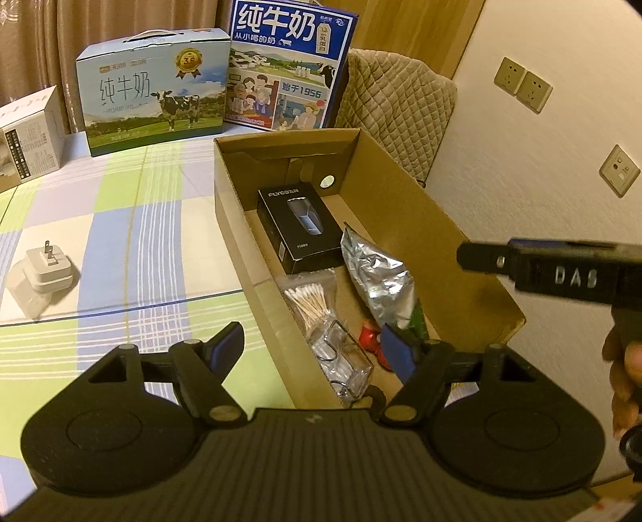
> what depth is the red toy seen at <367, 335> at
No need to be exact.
roughly 0.32 meters
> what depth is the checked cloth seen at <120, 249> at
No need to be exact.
roughly 0.34 meters
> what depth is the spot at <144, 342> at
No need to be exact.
roughly 0.28 meters
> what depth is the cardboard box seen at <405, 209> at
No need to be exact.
roughly 0.37 meters
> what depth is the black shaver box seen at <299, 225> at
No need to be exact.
roughly 0.37 meters
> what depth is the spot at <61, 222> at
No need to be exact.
roughly 0.33 meters
